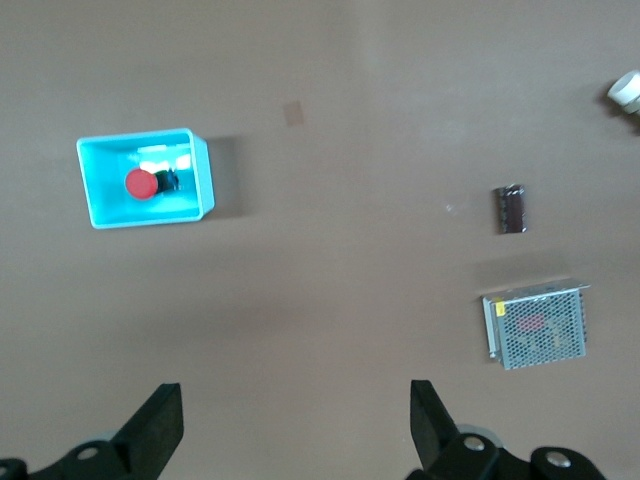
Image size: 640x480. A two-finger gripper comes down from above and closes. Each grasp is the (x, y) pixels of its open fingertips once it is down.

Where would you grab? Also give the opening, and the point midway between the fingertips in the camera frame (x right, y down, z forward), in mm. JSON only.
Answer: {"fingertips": [[143, 128], [147, 151]], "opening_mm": 29, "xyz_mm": [-226, -133, 489]}

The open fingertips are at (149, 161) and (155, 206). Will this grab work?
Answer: Yes

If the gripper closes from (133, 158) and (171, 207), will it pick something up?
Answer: Yes

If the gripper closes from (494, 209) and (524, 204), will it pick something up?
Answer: Yes

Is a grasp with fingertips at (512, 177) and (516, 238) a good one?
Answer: Yes

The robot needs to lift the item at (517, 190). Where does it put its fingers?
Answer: [[492, 211], [526, 206]]

